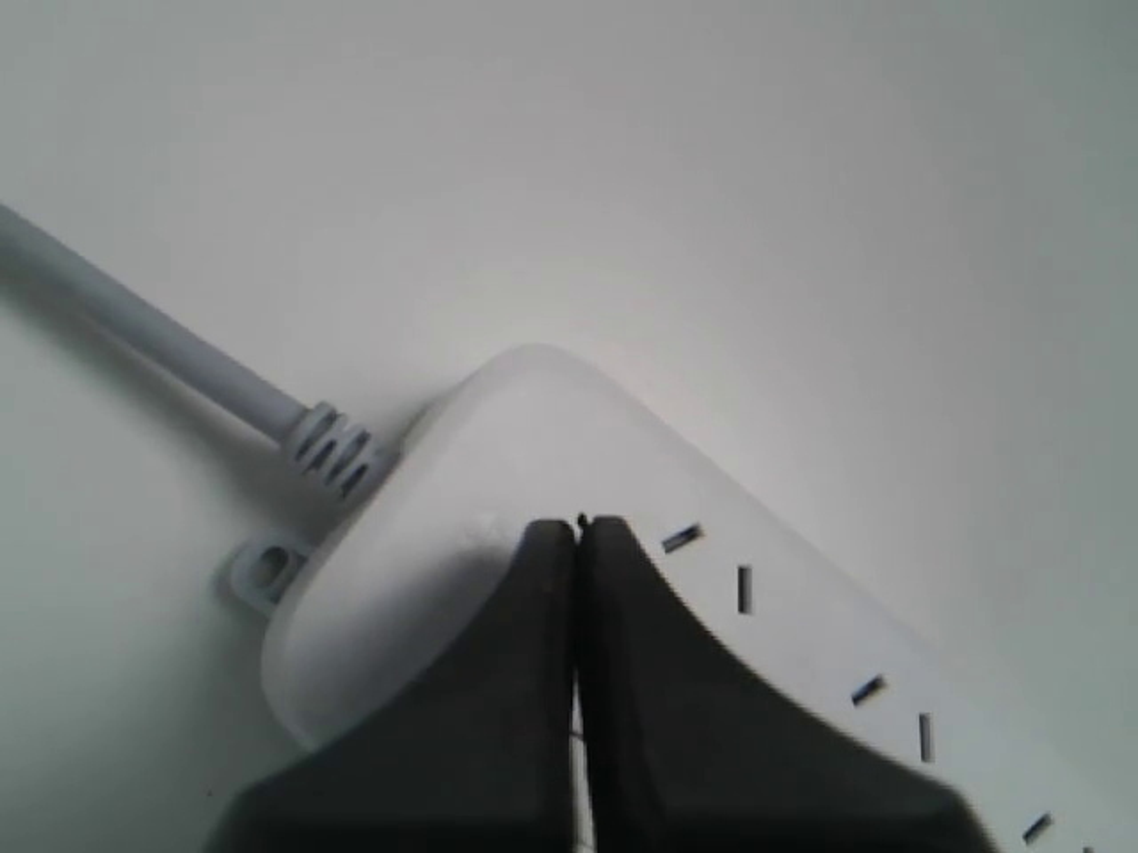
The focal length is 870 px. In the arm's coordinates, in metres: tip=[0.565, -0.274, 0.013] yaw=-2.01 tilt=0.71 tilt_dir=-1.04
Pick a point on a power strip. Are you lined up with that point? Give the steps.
Power strip: at (536, 439)
Spot straight below the gripper: (471, 610)
Gap right in the image ~ -0.002 m
Gap up in the image ~ 0.026 m
Image right, in the arm's axes = (cos(yaw), sin(yaw)) = (cos(-2.01), sin(-2.01)) = (-0.425, -0.905)
Image up, in the arm's axes = (-sin(yaw), cos(yaw)) = (0.905, -0.425)
Move = gap right * image right + gap up * image up = -0.002 * (-0.425, -0.905) + 0.026 * (0.905, -0.425) = (0.024, -0.009) m
New position = tip + move = (0.565, -0.274) + (0.024, -0.009) = (0.589, -0.283) m
Length of the move = sqrt(0.024**2 + (-0.009)**2) = 0.026 m
Lined up (within 0.02 m)? 0.026 >= 0.02, so no
